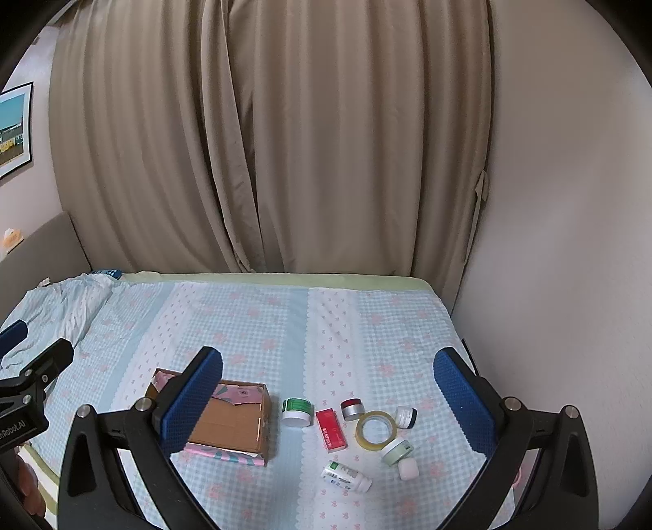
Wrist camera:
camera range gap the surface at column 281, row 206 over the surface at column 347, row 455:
46.8 cm
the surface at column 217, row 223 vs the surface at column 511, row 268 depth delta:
27.8 cm
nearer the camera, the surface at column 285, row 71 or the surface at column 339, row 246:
The surface at column 285, row 71
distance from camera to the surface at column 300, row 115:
69.1 cm
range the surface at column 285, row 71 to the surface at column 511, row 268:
97.4 cm
